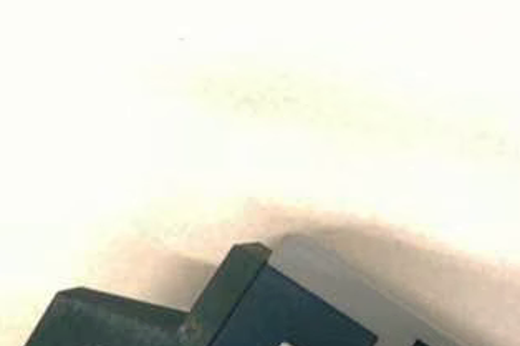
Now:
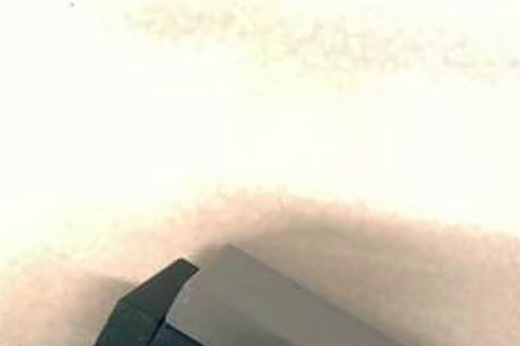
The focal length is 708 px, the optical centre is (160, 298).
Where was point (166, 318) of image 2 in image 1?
[268, 262]
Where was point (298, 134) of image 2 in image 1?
[357, 151]
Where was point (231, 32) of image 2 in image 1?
[307, 68]
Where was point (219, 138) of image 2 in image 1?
[293, 150]
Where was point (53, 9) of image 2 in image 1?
[165, 42]
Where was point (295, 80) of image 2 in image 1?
[357, 108]
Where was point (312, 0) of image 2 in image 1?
[374, 47]
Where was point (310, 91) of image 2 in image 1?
[369, 117]
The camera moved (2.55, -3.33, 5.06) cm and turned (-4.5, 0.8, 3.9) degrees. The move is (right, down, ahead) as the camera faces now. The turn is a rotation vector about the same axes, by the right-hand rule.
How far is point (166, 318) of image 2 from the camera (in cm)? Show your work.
Match in image 1: (268, 262)
Lens distortion: small
Corrected for the turn = (268, 262) rotated by (4.5, -0.8, -3.9) degrees = (254, 199)
Shift in y = 199 - 318 = -119 px
Pixels from centre = 199 - 298 = -99 px
Depth = (focal length × move down - pixels from centre × move ahead) / shift = (708 × (-3.33) - (-99) × 5.06) / (-119) = (-2357.64 - (-500.94)) / (-119) = -1856.7 / (-119) = 15.6 cm
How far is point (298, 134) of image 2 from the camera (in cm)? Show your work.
Match in image 1: (357, 151)
Lens distortion: small
Corrected for the turn = (357, 151) rotated by (4.5, -0.8, -3.9) degrees = (338, 80)
Shift in y = 80 - 134 = -54 px
Pixels from centre = 80 - 298 = -218 px
Depth = (focal length × move down - pixels from centre × move ahead) / shift = (708 × (-3.33) - (-218) × 5.06) / (-54) = (-2357.64 - (-1103.08)) / (-54) = -1254.56 / (-54) = 23.2 cm
